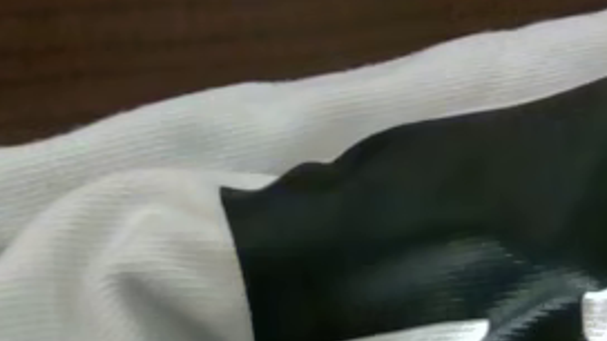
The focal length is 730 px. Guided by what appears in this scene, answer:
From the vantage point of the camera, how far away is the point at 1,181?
75 mm

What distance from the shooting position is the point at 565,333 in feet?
0.294

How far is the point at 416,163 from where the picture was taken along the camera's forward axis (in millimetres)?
86

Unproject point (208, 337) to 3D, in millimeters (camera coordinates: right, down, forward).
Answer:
(-10, 18, 78)

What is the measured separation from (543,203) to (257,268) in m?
0.036

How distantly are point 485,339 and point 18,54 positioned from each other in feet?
0.204

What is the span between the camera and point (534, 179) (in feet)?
0.291

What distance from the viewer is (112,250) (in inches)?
2.97

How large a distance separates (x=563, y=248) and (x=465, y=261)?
0.044ft

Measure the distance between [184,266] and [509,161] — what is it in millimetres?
41

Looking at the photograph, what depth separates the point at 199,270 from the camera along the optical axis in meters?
0.077

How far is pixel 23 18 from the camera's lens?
0.077m

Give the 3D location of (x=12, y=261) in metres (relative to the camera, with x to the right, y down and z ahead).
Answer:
(-0.029, 0.009, 0.072)

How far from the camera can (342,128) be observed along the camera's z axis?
0.290 ft

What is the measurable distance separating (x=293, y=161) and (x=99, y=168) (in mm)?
22

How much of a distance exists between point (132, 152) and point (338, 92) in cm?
2.6

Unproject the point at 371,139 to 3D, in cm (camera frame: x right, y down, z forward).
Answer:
(0.8, -0.4, 8.9)

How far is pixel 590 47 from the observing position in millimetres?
101
